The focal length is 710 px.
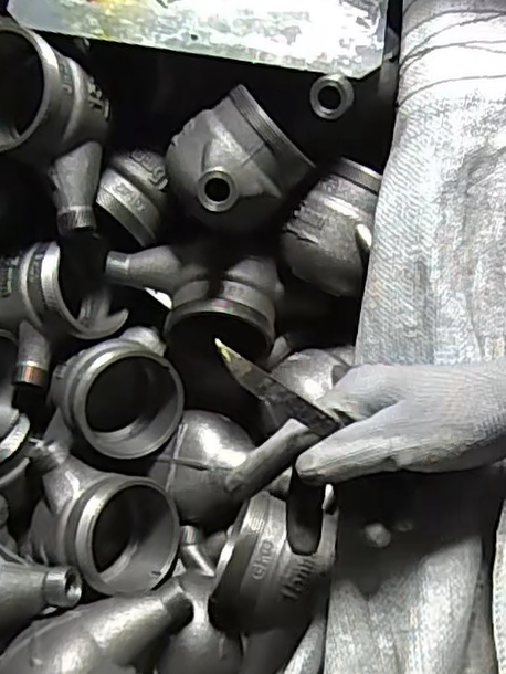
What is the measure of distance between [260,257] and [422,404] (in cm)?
21.7

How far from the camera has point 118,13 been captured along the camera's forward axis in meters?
0.466

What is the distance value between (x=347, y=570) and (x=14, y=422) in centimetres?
28.4

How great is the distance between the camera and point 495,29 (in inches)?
17.33

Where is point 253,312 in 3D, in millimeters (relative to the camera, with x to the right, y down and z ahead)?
(1, -17, 497)

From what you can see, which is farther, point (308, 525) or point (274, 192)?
point (274, 192)

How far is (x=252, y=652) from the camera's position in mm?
470

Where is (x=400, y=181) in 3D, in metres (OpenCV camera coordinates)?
(0.090, -0.095, 0.433)

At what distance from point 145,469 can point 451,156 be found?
12.07 inches

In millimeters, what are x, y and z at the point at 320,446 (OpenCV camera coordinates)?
(34, 54, 349)

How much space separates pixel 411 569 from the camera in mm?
380

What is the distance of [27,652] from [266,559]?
0.515 feet

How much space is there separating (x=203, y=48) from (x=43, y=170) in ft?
0.449

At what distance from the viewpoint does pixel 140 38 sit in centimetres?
45.9

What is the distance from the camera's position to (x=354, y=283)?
1.637 ft

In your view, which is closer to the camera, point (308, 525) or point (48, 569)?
point (308, 525)

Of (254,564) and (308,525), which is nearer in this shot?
(308,525)

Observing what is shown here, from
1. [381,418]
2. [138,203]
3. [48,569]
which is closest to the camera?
[381,418]

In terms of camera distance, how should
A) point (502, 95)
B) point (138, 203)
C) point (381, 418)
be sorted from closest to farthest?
point (381, 418) < point (502, 95) < point (138, 203)

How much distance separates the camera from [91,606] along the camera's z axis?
0.470 m

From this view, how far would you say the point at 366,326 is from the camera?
1.428 ft

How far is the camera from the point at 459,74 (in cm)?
43.2

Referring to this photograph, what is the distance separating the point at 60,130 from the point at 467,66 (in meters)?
0.263
